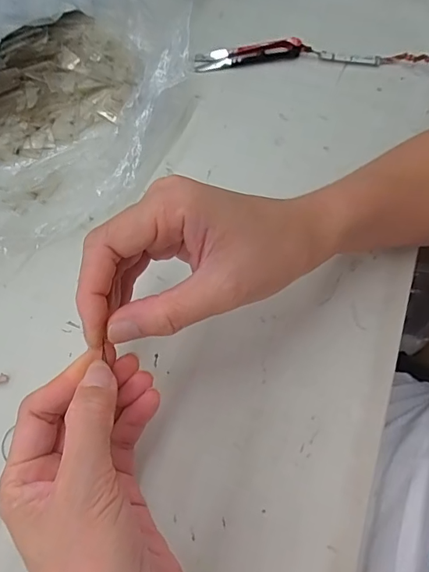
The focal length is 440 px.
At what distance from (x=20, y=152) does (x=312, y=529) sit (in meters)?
0.351

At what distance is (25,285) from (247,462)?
0.638 feet

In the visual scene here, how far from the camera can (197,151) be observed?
14.97 inches

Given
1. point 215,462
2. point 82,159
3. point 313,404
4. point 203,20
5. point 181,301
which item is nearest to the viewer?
point 181,301

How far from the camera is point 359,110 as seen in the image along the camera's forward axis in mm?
428

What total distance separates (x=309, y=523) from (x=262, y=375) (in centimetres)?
9.0

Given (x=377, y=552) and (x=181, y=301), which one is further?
(x=377, y=552)

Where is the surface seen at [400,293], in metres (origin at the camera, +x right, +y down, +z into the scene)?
(0.127, 0.008, 0.339)

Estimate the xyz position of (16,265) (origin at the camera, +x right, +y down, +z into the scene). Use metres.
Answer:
(-0.148, -0.015, 0.306)

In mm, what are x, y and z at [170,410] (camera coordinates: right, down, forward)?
(-29, 79, 271)

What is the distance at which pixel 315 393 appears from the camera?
0.970 ft

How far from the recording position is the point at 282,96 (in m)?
0.426

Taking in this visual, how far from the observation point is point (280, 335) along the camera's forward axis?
0.313 meters

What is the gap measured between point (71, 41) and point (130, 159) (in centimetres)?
16.9

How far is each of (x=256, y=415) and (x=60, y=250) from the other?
0.185m

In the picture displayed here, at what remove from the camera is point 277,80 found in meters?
0.435

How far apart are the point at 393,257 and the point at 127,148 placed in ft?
0.715

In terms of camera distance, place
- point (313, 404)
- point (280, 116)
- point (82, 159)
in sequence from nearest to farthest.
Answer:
point (313, 404)
point (82, 159)
point (280, 116)

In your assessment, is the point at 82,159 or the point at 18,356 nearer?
the point at 18,356

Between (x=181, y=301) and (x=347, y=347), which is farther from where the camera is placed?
(x=347, y=347)

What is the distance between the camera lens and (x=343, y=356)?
31.1cm

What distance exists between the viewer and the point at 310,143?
1.332ft

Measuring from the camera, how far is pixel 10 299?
296 millimetres
